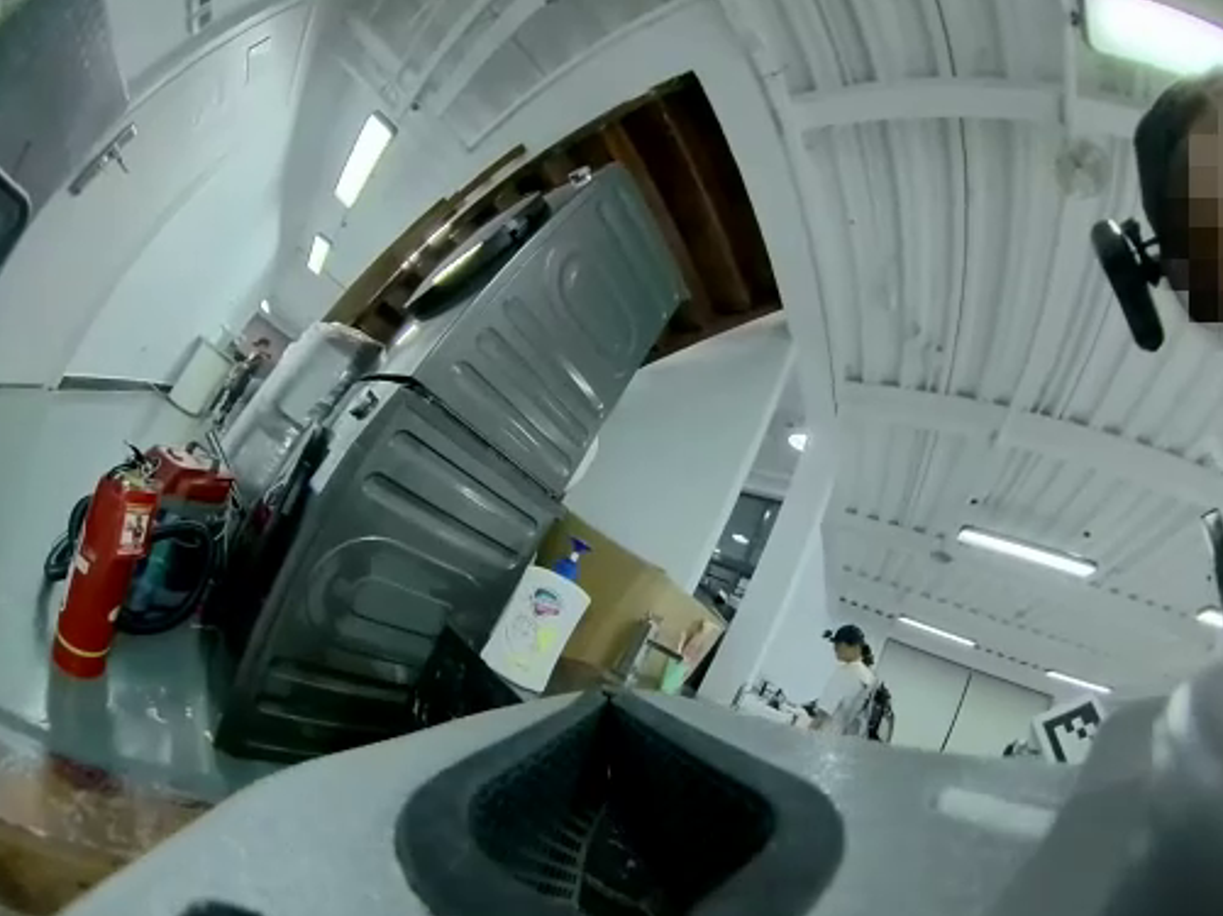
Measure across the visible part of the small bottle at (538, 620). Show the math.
Real size ≈ 20.0 cm
Endpoints: (508, 677), (581, 541)
Size in the image = √((581 − 508)² + (677 − 541)²) = 154 px
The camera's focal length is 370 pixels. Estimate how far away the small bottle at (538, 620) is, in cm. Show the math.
Distance from the camera = focal length × real size ÷ size in the image = 370 × 20.0 ÷ 154 = 48.1 cm
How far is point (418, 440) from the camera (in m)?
0.66
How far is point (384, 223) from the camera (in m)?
2.41
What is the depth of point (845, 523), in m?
3.76
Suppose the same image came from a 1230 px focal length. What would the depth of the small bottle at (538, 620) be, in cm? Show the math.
Distance from the camera = focal length × real size ÷ size in the image = 1230 × 20.0 ÷ 154 = 159.7 cm
